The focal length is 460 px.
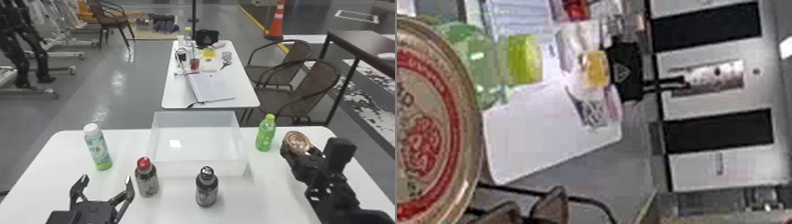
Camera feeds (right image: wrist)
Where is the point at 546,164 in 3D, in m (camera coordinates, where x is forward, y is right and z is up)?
(0.995, -0.106, -0.113)

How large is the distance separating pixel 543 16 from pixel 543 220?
2.271 feet

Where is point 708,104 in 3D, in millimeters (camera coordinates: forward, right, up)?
(7911, 1954, 120)

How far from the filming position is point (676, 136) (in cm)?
797.5

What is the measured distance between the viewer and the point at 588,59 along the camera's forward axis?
1.441 meters

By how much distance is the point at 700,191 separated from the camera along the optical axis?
25.895ft

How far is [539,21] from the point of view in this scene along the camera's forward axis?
41.86 inches

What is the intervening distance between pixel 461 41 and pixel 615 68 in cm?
139.9

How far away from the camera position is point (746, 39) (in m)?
7.813

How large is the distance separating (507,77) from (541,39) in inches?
31.58

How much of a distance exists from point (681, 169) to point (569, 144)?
277.32 inches

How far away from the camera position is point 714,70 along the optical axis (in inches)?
312.37

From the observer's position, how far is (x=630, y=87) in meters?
1.780

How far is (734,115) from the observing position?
7.742 m

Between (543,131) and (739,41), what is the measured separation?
7.396m

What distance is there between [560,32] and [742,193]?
718.6 cm

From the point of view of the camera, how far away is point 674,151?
8004 millimetres

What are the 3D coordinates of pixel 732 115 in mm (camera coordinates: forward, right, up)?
(7752, 2310, -60)
